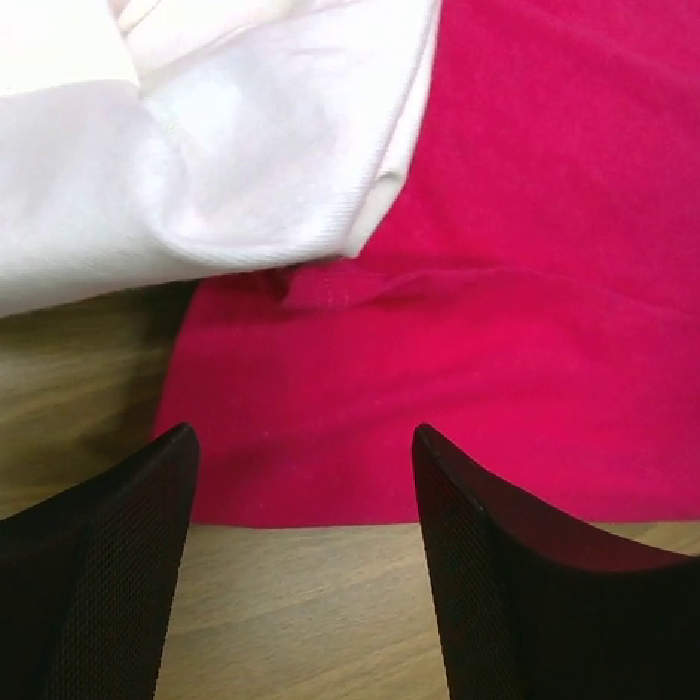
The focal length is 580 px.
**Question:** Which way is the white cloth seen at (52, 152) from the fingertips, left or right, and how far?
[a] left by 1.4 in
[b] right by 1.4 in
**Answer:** [a]

